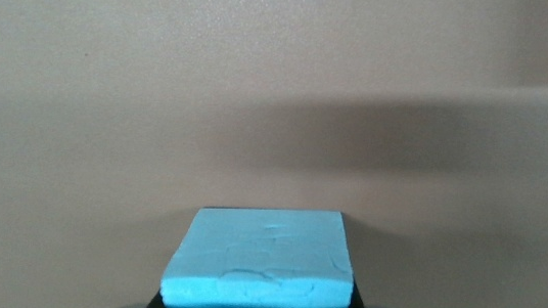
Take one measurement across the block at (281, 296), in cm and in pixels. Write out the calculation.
Real span ≈ 5.9 cm
Edges: (163, 296), (351, 296)
Span in the image = 351 − 163 = 188 px
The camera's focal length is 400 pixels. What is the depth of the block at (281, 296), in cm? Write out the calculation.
Distance from the camera = focal length × real span ÷ span in the image = 400 × 5.9 ÷ 188 = 12.6 cm
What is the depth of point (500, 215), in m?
0.175
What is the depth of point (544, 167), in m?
0.169
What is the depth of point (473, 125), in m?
0.168
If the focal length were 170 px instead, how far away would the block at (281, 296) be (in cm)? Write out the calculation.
Distance from the camera = focal length × real span ÷ span in the image = 170 × 5.9 ÷ 188 = 5.3 cm
